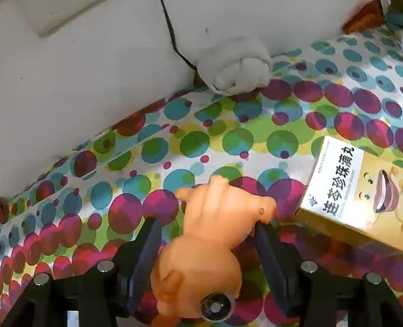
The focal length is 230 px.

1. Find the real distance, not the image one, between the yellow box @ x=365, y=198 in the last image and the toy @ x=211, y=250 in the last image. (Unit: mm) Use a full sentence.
Going straight from the yellow box @ x=365, y=198 in the last image to the toy @ x=211, y=250 in the last image covers 87 mm.
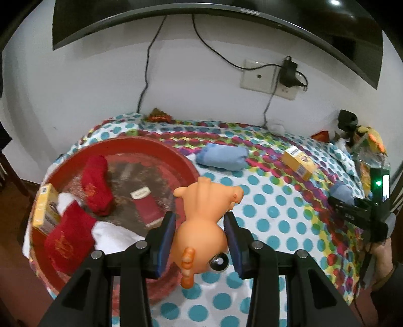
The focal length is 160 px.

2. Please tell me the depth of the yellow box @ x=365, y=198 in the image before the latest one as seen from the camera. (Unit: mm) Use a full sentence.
The yellow box @ x=365, y=198 in the image before the latest one has a depth from the camera of 100 mm.
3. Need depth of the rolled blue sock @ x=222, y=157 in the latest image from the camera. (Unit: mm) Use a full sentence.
In camera coordinates, the rolled blue sock @ x=222, y=157 in the latest image has a depth of 278 mm.
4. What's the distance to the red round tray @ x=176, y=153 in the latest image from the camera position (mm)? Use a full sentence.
The distance between the lens and the red round tray @ x=176, y=153 in the latest image is 269 mm.
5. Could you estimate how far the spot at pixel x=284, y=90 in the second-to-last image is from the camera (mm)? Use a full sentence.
From where the picture was taken, the spot at pixel x=284, y=90 in the second-to-last image is about 186 mm away.
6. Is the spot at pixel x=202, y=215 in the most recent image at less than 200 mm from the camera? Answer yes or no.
yes
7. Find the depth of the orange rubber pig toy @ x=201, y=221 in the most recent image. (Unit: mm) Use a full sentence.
The camera sees the orange rubber pig toy @ x=201, y=221 in the most recent image at a depth of 98 mm.
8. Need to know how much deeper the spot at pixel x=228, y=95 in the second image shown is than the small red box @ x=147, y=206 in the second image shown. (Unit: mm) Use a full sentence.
The distance from the camera to the spot at pixel x=228, y=95 in the second image shown minus the distance to the small red box @ x=147, y=206 in the second image shown comes out to 176 mm.
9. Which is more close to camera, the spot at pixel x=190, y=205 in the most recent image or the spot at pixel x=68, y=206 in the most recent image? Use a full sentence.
Between the spot at pixel x=190, y=205 in the most recent image and the spot at pixel x=68, y=206 in the most recent image, the lens is nearest to the spot at pixel x=190, y=205 in the most recent image.
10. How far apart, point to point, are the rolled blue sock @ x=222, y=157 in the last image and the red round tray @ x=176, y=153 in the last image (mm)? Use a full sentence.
In the real scene, the rolled blue sock @ x=222, y=157 in the last image and the red round tray @ x=176, y=153 in the last image are separated by 82 mm, point to point.
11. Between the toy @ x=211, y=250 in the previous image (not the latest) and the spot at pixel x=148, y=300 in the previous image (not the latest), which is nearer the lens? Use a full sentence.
Of the spot at pixel x=148, y=300 in the previous image (not the latest) and the toy @ x=211, y=250 in the previous image (not the latest), nearest the camera position is the toy @ x=211, y=250 in the previous image (not the latest).
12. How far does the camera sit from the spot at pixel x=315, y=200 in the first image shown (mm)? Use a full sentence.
The spot at pixel x=315, y=200 in the first image shown is at a depth of 108 mm.
